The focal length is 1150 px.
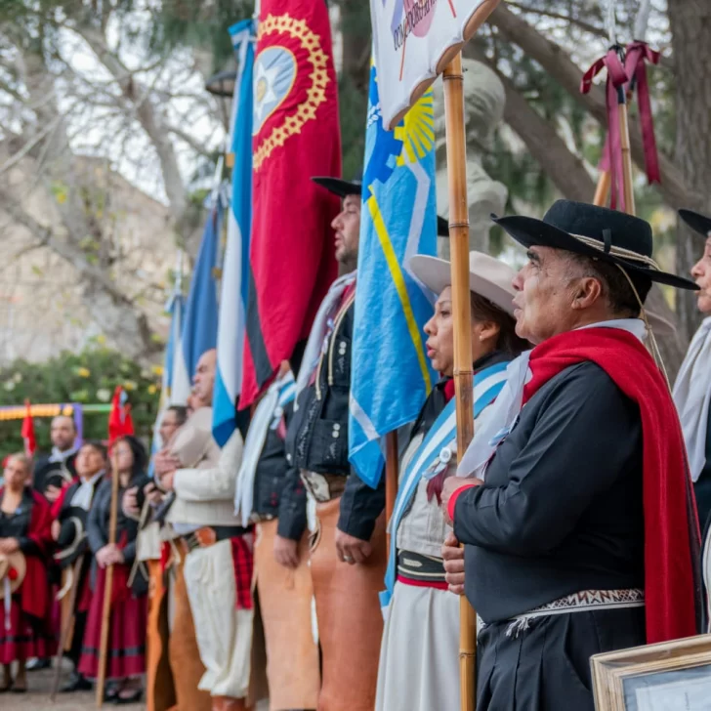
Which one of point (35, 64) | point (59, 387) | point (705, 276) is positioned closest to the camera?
point (705, 276)

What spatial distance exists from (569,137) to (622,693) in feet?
32.9

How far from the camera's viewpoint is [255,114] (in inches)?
230

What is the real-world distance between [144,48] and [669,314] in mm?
4910

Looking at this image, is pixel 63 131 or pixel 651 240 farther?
pixel 63 131

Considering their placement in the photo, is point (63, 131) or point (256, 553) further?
point (63, 131)

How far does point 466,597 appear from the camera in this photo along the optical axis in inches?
110

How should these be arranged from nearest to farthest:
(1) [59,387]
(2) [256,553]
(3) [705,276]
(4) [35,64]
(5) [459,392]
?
(5) [459,392]
(3) [705,276]
(2) [256,553]
(4) [35,64]
(1) [59,387]

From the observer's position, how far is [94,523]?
8734 millimetres

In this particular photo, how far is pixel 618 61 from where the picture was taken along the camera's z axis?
4.54 m

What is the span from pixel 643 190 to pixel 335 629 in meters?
6.26

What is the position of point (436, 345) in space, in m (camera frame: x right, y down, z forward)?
(0.26, -0.03, 3.66)

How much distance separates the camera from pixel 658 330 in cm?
372

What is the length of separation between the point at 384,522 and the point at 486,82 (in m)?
2.66

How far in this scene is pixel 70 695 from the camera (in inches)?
355

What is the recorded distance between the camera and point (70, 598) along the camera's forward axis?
9.17m

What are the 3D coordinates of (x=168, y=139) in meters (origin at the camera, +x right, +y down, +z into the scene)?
(-2.19, -2.53, 13.43)

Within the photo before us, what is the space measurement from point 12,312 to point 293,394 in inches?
769

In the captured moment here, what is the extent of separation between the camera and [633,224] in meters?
2.74

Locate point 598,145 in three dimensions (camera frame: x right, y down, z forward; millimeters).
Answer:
(2291, -1987, 10820)

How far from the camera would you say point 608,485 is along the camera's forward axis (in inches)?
97.3

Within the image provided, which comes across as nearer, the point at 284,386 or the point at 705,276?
the point at 705,276

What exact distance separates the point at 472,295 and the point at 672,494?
1333mm
